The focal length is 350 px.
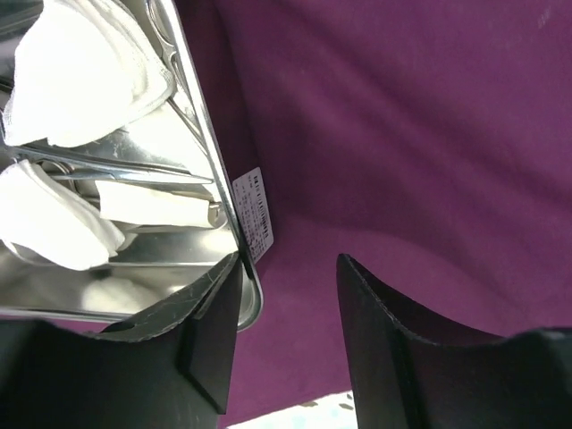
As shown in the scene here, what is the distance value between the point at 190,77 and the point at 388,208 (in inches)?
3.87

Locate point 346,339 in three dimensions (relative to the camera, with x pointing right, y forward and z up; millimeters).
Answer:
(19, 126, -43)

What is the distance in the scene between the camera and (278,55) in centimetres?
14.0

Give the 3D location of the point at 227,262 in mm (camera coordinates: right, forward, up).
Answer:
(-25, 132, -16)

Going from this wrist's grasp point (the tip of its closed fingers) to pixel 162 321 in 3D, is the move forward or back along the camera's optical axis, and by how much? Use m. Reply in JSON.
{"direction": "back", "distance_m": 0.071}

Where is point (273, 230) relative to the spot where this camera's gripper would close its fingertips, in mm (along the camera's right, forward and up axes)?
(-9, 34, 13)

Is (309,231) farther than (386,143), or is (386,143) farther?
(309,231)

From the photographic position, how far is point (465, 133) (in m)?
0.134

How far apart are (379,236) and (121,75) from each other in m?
0.131

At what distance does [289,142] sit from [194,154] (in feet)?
0.154

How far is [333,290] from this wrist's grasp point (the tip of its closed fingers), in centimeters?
5.3

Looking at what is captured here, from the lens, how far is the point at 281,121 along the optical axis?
153mm

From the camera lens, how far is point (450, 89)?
128 mm

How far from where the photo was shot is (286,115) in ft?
0.495

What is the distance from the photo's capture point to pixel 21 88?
153 mm

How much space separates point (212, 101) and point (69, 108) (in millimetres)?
73

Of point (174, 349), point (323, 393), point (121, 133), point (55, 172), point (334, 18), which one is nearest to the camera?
point (174, 349)

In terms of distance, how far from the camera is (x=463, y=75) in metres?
0.125

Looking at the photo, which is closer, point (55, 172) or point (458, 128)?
point (458, 128)

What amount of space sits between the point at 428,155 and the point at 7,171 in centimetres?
21.4

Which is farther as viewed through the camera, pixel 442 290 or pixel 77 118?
pixel 442 290

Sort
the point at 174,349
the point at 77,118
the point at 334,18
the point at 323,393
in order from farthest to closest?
the point at 323,393 > the point at 77,118 > the point at 334,18 > the point at 174,349

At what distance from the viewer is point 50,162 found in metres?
0.193

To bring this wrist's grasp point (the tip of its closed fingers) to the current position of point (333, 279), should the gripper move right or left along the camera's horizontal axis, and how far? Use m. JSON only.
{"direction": "right", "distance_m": 0.023}

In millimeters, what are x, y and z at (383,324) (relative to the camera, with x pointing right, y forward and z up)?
(20, 76, -23)

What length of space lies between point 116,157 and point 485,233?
18.3 centimetres

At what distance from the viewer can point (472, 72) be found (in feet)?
0.406
